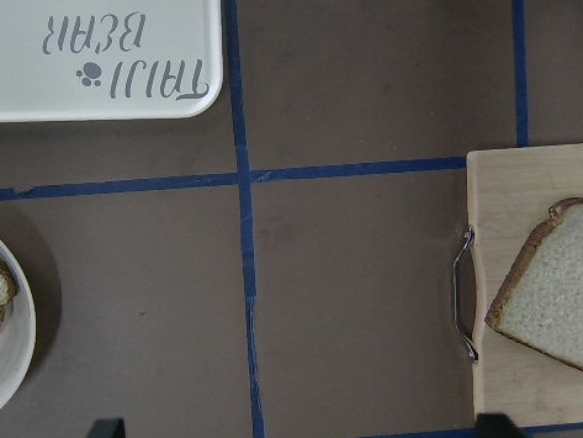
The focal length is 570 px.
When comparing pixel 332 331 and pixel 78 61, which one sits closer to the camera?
pixel 78 61

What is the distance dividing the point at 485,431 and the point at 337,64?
0.378m

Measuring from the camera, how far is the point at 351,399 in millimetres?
501

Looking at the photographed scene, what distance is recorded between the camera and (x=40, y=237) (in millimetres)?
465

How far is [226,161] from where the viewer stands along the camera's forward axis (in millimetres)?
473

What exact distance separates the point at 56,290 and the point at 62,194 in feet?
0.267

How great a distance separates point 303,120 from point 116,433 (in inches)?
14.59

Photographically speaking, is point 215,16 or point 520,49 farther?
point 520,49

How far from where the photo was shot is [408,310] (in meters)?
0.498

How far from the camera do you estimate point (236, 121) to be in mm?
471

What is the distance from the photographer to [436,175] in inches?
19.32

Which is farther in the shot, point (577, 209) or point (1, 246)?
point (577, 209)

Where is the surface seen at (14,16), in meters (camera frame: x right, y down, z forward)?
(-0.222, -0.162, 0.446)

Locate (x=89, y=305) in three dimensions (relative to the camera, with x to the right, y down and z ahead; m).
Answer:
(-0.170, 0.073, 0.473)

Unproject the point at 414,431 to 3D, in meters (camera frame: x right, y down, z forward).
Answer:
(0.107, 0.185, 0.508)

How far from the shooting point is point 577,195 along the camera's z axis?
0.489 meters

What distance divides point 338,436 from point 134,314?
0.206m

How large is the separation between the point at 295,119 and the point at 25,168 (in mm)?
226

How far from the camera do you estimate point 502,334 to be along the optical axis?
19.38 inches

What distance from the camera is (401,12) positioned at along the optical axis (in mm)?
476

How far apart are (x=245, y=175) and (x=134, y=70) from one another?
0.405 ft
